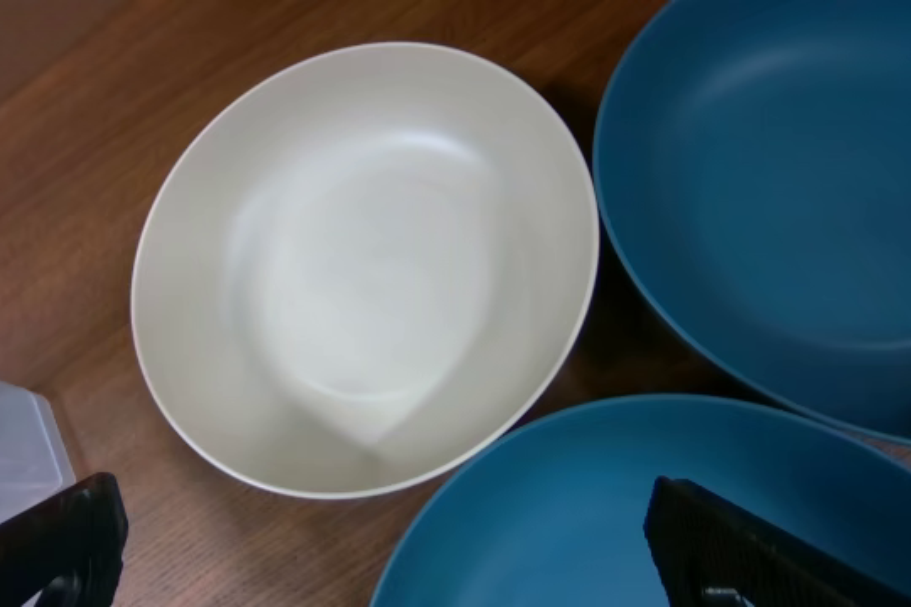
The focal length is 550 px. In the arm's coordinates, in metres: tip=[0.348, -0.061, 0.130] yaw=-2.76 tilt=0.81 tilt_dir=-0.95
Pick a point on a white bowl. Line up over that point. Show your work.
White bowl: at (368, 247)
Spot straight below the gripper: (475, 502)
Error right in the image ≈ -0.054 m
Error up in the image ≈ 0.122 m
Image right, in the arm's axes = (cos(yaw), sin(yaw)) = (cos(-2.76), sin(-2.76)) = (-0.928, -0.372)
Image up, in the arm's axes = (-sin(yaw), cos(yaw)) = (0.372, -0.928)
Move = error right × image right + error up × image up = -0.054 × (-0.928, -0.372) + 0.122 × (0.372, -0.928) = (0.095, -0.093) m
Target = tip + move = (0.348, -0.061) + (0.095, -0.093) = (0.443, -0.154) m
Distance to move = √(0.095² + (-0.093)²) = 0.133 m
Lined up before moving (within 0.02 m)? 0.133 ≥ 0.02, so no
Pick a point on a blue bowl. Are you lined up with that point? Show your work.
Blue bowl: at (770, 142)
Spot straight below the gripper: (475, 502)
Error right in the image ≈ 0.134 m
Error up in the image ≈ 0.152 m
Image right, in the arm's axes = (cos(yaw), sin(yaw)) = (cos(-2.76), sin(-2.76)) = (-0.928, -0.372)
Image up, in the arm's axes = (-sin(yaw), cos(yaw)) = (0.372, -0.928)
Move = error right × image right + error up × image up = 0.134 × (-0.928, -0.372) + 0.152 × (0.372, -0.928) = (-0.068, -0.191) m
Target = tip + move = (0.348, -0.061) + (-0.068, -0.191) = (0.280, -0.252) m
Distance to move = √((-0.068)² + (-0.191)²) = 0.203 m
Lined up (within 0.02 m)? 0.203 ≥ 0.02, so no
